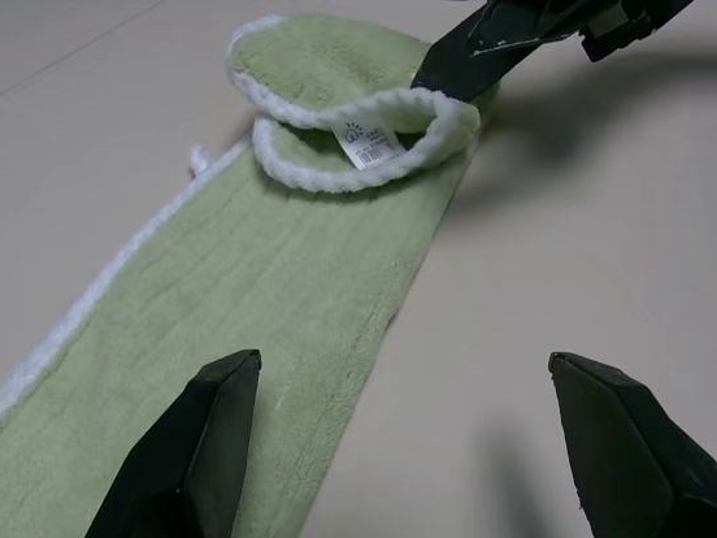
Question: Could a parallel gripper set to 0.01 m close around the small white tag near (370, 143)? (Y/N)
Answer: N

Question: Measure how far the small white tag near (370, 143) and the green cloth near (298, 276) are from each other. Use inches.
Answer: 3 in

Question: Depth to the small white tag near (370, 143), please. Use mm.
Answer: 243 mm

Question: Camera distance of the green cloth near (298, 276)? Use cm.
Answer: 21 cm

